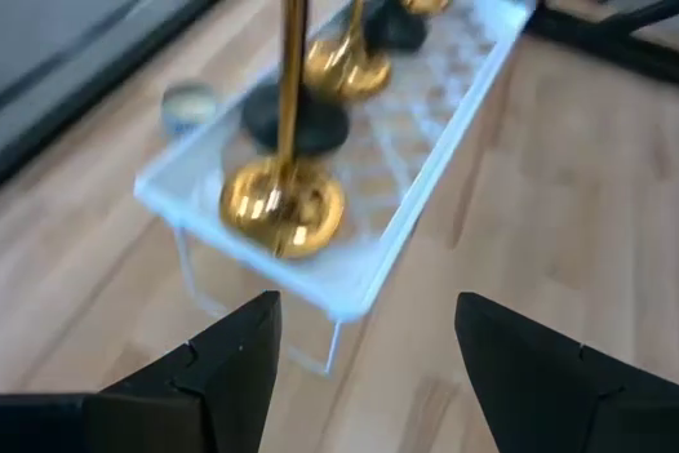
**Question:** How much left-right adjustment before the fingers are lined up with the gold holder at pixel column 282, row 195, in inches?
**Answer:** Left by 1.5 inches

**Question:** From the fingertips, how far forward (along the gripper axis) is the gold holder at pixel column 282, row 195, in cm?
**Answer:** 11.5 centimeters

